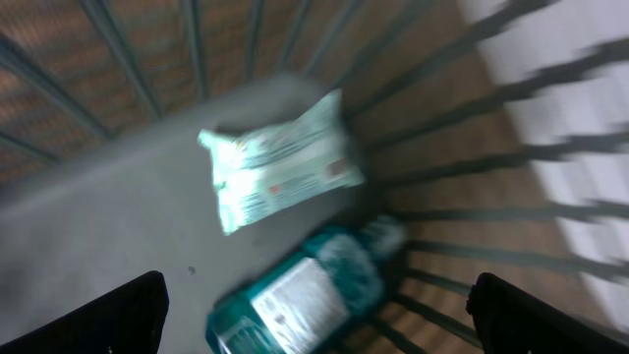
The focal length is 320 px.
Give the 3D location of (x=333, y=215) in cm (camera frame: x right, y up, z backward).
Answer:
(1.5, -3.5, -29.1)

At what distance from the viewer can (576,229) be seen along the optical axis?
6.37 inches

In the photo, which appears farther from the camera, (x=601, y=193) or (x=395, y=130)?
(x=395, y=130)

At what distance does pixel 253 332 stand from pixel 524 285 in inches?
7.36

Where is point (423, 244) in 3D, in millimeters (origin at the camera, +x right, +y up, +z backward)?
(91, -58, -274)

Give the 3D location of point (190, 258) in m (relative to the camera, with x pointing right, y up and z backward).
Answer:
(-0.101, -0.065, -0.255)

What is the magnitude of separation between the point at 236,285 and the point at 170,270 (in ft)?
0.173

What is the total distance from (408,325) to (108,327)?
223 mm

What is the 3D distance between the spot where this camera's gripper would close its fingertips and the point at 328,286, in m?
0.170

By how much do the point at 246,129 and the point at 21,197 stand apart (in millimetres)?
161

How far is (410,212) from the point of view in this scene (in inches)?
10.61

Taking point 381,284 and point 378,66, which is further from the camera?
point 381,284

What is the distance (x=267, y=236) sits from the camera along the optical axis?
0.896 ft

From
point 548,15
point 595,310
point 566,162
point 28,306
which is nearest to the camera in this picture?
point 548,15

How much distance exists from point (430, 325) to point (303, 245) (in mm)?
117

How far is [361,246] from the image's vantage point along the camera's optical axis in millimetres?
273

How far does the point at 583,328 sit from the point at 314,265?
207 mm

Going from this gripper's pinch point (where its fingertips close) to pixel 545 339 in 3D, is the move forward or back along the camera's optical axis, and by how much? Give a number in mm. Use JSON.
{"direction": "back", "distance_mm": 30}

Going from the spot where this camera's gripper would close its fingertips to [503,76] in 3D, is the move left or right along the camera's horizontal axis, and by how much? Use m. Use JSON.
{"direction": "right", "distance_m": 0.091}

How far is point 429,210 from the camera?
249mm

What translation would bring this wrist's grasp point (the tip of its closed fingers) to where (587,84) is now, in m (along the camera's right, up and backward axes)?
(0.110, 0.071, -0.032)

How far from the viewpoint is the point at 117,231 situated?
240 millimetres

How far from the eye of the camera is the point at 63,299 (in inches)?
8.99

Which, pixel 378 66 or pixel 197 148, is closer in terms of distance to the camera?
pixel 378 66

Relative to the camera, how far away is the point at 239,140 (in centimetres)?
25.1

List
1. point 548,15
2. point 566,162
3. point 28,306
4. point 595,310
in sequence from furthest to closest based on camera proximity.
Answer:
point 28,306 > point 595,310 > point 566,162 > point 548,15

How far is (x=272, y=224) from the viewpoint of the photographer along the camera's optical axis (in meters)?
0.275
